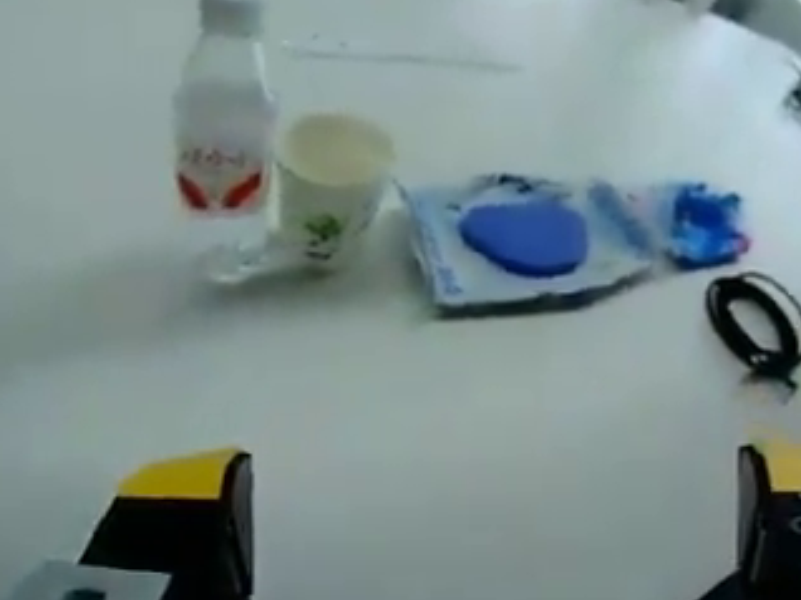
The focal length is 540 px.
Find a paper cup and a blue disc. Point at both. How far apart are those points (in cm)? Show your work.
Paper cup: pixel (333, 162), depth ≈ 31.0 cm
Blue disc: pixel (535, 238), depth ≈ 40.9 cm
Gap in the image plane ≈ 13.9 cm
Depth gap = 40.9 − 31.0 = 9.9 cm
Distance = √(gap in the image plane² + depth gap²) = √(13.9² + 9.9²) = 17.1 cm
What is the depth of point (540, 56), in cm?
70.8
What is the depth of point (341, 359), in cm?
29.4
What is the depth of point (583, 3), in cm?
100.9
